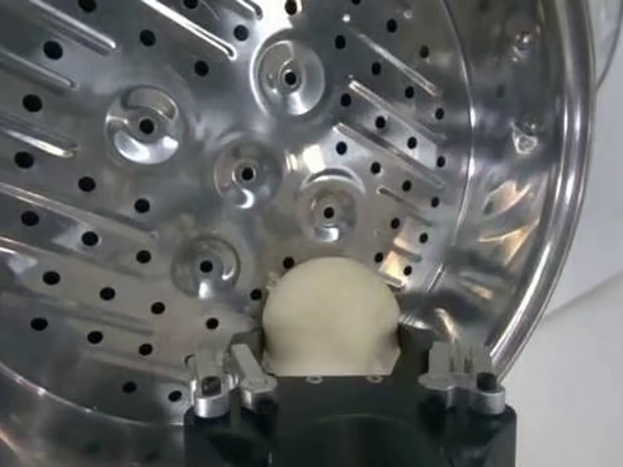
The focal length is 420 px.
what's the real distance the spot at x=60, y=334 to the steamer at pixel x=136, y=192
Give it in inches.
About 3.0 in.
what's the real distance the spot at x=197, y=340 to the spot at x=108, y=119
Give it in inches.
About 4.7 in.
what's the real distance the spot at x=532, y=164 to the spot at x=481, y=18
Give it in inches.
About 3.2 in.
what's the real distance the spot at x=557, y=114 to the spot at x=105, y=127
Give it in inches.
About 8.3 in.
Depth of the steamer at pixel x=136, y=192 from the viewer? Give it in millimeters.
196 mm or so.
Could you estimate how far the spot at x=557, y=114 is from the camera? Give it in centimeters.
Around 20.1 cm.
